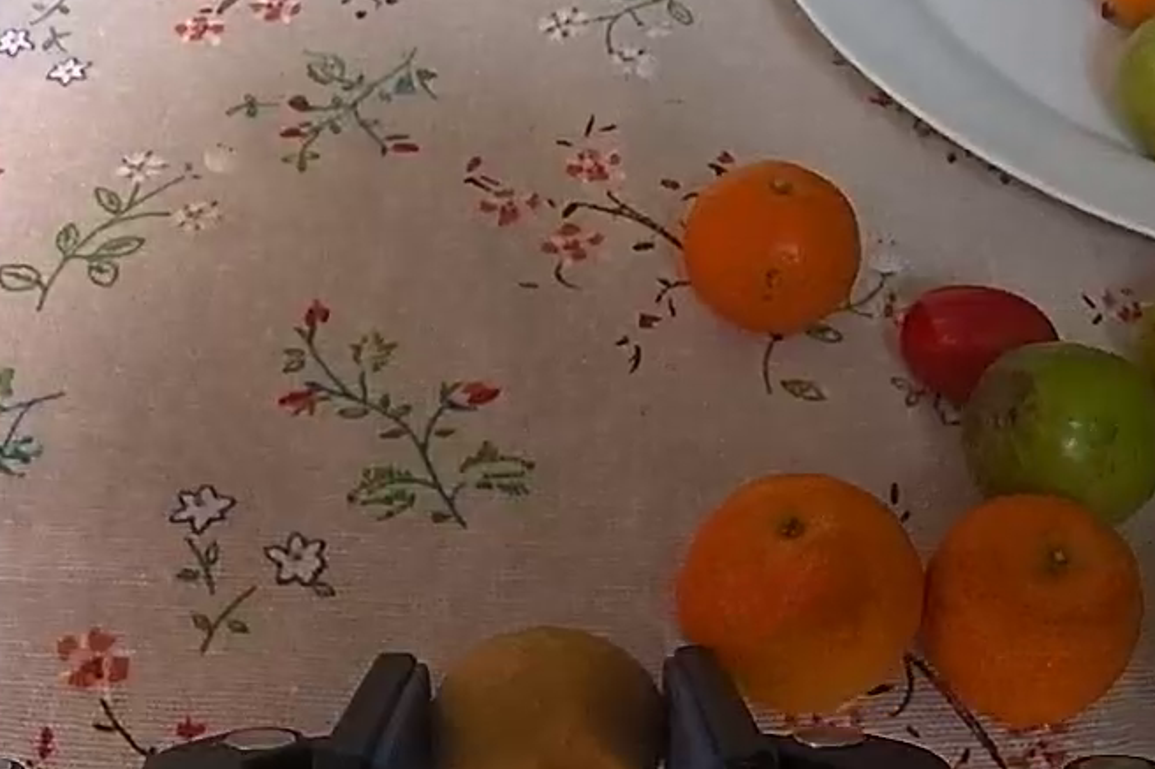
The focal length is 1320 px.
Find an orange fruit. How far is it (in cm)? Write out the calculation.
Position in the image: (794, 583)
Opposite edges: (721, 503), (889, 676)
Apparent span = sqrt((889 - 721)**2 + (676 - 503)**2) = 241 px
Physical span ~ 3.2 cm
Distance from the camera = focal length * physical span / apparent span = 1320 * 3.2 / 241 = 17.5 cm
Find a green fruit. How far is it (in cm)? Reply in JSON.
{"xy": [1059, 416], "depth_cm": 18.3}
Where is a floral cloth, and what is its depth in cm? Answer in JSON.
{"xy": [187, 305], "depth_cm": 23.1}
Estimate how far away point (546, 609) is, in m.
0.190
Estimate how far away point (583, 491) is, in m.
0.205
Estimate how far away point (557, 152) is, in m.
0.259
